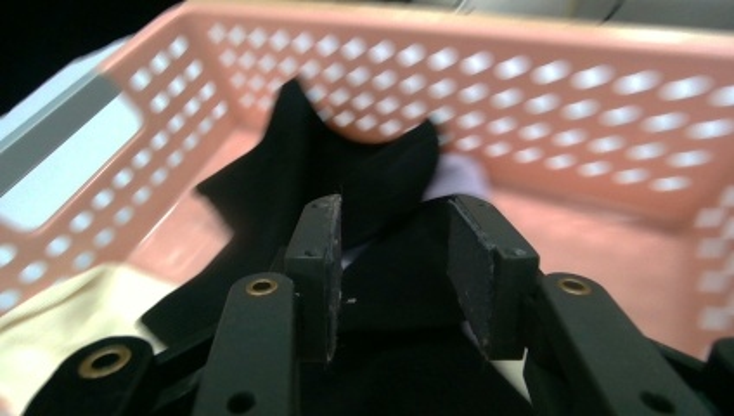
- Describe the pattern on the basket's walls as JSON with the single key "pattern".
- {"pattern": "rows of small holes"}
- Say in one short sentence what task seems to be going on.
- A gripper seems to be reaching for dark fabric in a basket.
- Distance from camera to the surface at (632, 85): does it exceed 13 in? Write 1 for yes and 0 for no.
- 0
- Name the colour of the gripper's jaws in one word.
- Black
